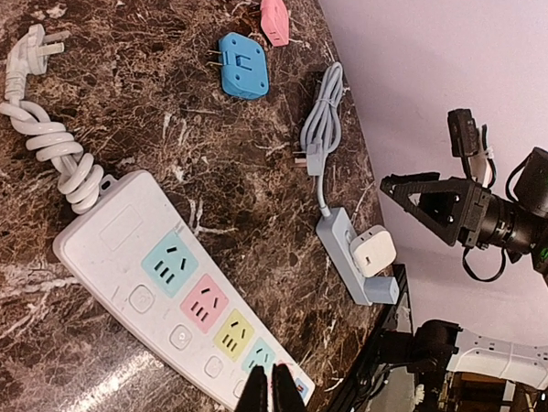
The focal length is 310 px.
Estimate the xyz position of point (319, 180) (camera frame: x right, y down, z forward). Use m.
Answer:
(0.054, -0.030, 0.368)

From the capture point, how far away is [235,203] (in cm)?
29.0

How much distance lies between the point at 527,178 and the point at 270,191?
11.32 inches

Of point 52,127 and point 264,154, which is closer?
point 52,127

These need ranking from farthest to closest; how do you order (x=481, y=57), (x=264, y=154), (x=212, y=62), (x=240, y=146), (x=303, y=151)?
(x=481, y=57) → (x=303, y=151) → (x=264, y=154) → (x=240, y=146) → (x=212, y=62)

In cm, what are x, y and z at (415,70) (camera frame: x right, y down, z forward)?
(26.3, -25.0, 50.3)

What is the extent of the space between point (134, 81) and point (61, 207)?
0.363 ft

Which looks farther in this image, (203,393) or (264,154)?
(264,154)

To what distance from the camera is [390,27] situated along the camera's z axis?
492 millimetres

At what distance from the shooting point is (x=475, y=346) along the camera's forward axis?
0.400 m

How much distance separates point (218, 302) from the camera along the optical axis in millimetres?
226

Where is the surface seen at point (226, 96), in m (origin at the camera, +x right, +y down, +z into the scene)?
(-0.046, -0.106, 0.290)

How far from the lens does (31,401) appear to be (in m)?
0.131

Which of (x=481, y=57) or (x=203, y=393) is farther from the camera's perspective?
(x=481, y=57)

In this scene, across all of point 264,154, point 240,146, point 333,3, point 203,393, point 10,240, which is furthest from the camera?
point 333,3

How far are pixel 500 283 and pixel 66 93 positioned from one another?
809 millimetres

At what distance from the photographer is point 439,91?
0.495 m

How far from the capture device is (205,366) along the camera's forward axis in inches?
8.25

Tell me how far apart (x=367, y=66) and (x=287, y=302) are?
463 millimetres

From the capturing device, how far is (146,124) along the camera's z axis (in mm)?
222

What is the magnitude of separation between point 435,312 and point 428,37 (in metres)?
0.629

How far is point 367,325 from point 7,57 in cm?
58.5

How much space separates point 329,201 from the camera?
42.4 cm
